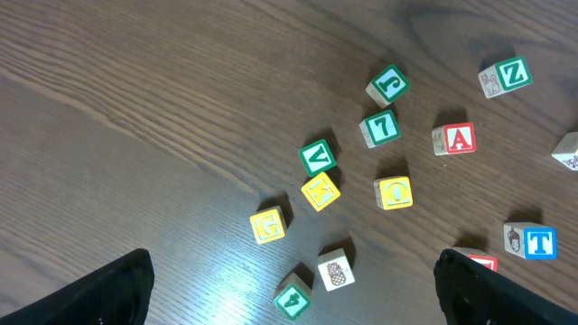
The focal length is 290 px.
[INFO] the yellow cube seen at 321,193 measured width: 2.9 centimeters
[INFO] the pineapple block seen at 334,266 width across: 3.0 centimeters
[INFO] camera depth of the pineapple block seen at 334,266: 29.7 centimeters
